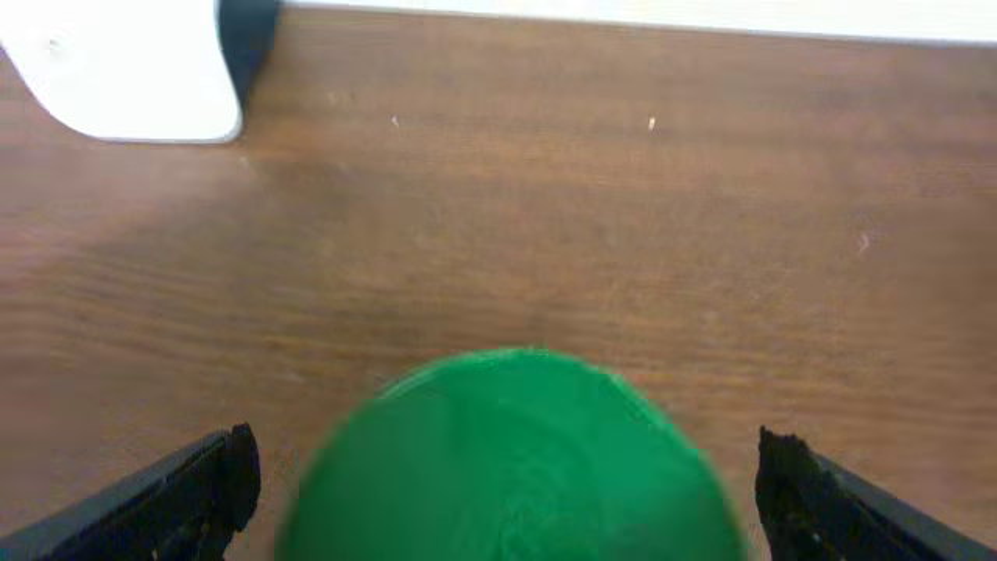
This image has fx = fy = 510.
1. Project the fingertip-to-scanner near [126, 70] vector onto the approach axis: how long is it? Round it. Spell it out.
sixteen centimetres
2. left or right of the jaws: the scanner near [126, 70]
left
3. Self-check: in my camera frame, up or down to aim at the scanner near [126, 70]?
up
